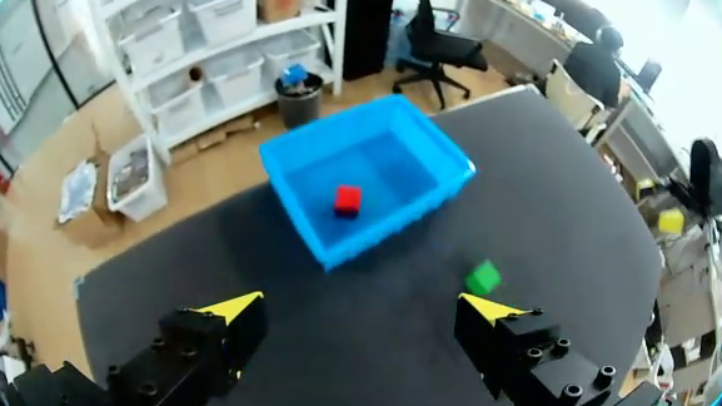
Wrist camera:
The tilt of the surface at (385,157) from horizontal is 3°.
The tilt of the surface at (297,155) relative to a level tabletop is 86°.
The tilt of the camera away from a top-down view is 31°.
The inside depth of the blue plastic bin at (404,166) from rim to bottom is 69 millimetres.
